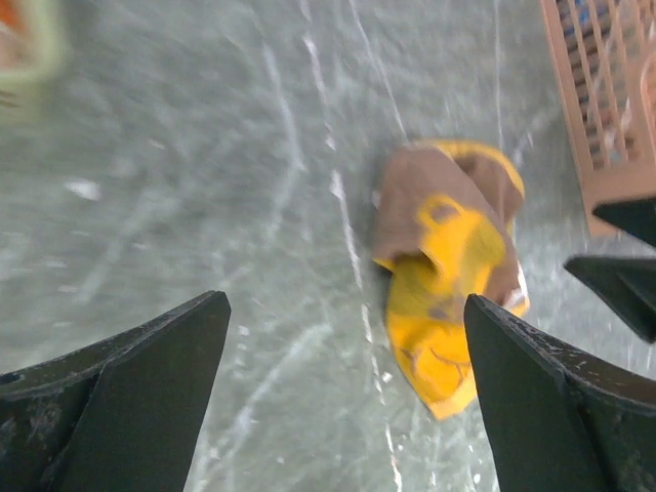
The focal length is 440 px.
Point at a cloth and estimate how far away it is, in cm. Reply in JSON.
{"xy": [452, 185], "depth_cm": 33.4}
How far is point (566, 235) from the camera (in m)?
0.515
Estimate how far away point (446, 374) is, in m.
0.366
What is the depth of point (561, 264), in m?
0.503
